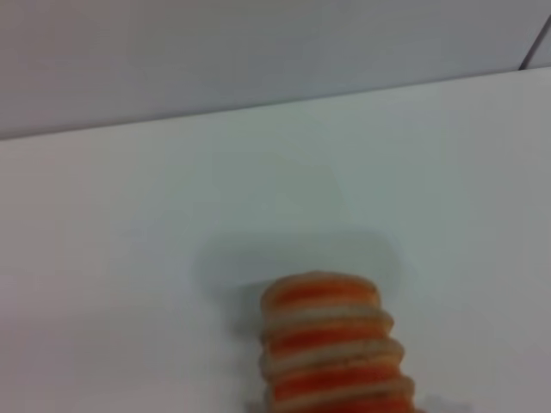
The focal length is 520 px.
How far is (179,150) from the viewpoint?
13.99 inches

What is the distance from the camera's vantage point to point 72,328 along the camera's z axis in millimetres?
300

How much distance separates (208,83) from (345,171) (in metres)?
0.105

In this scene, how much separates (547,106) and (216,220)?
0.242 meters

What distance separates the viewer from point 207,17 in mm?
285

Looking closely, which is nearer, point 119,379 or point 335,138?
point 119,379

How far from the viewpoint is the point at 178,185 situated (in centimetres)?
34.3

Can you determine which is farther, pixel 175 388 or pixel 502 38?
pixel 502 38

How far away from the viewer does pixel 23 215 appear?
33.4 centimetres

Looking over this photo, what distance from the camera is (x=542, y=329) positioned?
29.6 centimetres

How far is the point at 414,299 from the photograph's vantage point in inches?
12.00

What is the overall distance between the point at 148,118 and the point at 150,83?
37 millimetres

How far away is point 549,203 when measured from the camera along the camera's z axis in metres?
0.332

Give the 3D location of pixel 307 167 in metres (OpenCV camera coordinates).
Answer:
(0.025, -0.028, 0.347)

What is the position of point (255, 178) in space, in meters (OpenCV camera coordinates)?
(-0.010, -0.020, 0.344)

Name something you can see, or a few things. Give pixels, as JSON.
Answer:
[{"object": "bread", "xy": [331, 344]}]

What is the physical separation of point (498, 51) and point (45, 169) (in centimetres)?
31.0
